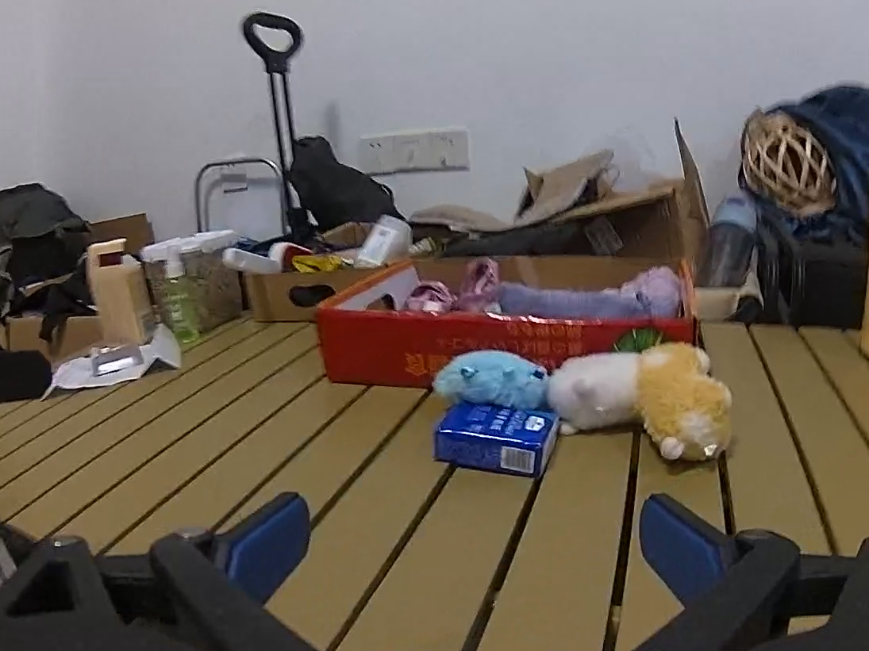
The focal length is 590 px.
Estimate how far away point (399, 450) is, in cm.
40.9
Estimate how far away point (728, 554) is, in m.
0.092
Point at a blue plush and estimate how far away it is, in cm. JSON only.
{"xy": [489, 379], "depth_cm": 40.5}
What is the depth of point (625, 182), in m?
1.055
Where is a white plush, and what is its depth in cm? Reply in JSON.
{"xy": [592, 393], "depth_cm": 39.6}
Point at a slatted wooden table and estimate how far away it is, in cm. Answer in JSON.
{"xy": [350, 504], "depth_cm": 34.7}
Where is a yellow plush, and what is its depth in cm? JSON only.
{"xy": [687, 401], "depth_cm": 34.9}
